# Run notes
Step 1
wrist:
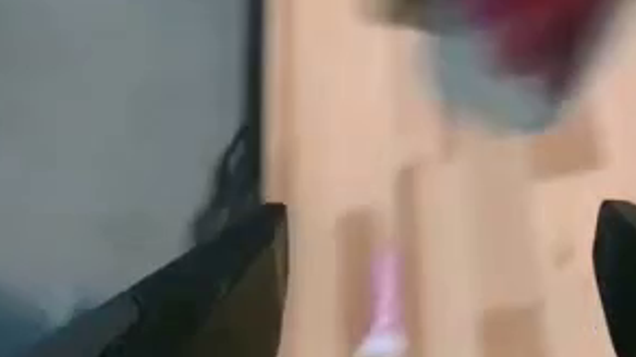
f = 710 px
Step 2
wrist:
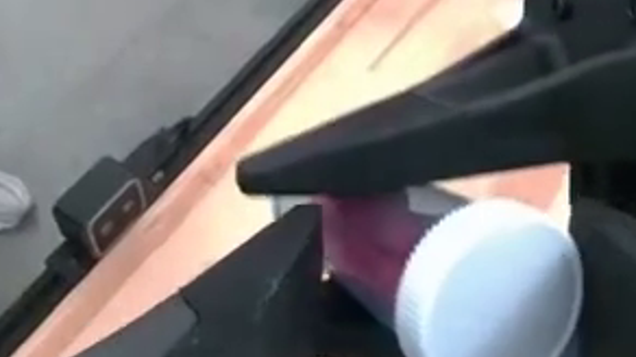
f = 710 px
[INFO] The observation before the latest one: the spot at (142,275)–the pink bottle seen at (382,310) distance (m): 1.19
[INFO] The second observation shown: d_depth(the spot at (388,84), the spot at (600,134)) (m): 0.45
